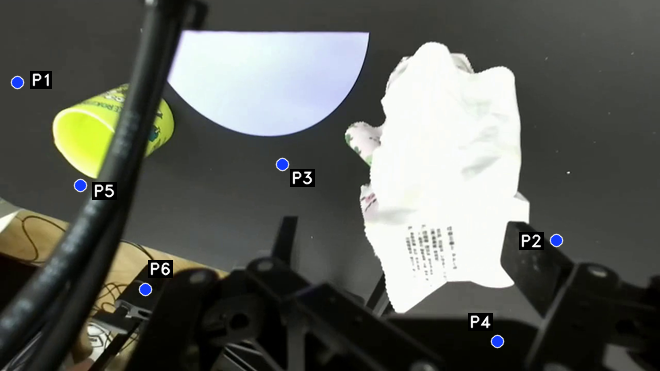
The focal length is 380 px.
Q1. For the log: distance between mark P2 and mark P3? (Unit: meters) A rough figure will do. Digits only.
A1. 0.35

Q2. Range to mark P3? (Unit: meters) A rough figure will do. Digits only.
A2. 0.49

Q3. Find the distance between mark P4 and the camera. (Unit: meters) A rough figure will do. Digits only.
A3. 0.09

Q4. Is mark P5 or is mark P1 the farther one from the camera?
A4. mark P5

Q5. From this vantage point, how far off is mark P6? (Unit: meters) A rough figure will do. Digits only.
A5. 0.39

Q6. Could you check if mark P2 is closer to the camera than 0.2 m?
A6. No.

